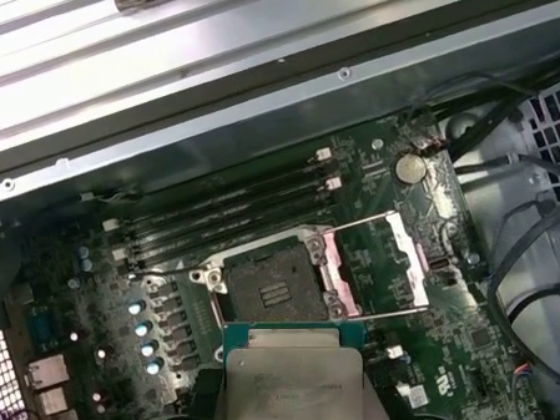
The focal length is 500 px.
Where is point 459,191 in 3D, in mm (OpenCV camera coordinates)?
(123, -13, 341)

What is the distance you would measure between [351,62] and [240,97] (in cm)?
4.6

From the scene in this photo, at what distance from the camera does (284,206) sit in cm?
33.7

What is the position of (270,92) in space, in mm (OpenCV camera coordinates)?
(-4, -46, 192)

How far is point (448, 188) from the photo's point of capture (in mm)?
341

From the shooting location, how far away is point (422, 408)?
33.3cm

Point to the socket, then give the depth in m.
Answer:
(271,286), 0.333 m

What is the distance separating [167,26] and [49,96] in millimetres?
105

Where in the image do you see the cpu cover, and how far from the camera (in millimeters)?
(331,273), 327 millimeters

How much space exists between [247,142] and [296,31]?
12.9cm

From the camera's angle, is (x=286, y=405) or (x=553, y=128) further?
(x=553, y=128)

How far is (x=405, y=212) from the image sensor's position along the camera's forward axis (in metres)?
0.339

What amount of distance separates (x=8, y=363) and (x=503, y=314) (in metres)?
0.312

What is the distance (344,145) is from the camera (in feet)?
1.121

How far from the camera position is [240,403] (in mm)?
154

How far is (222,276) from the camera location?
1.087 feet

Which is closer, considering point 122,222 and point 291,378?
point 291,378

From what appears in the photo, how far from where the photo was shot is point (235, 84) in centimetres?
19.2

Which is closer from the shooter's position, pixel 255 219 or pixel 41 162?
pixel 41 162
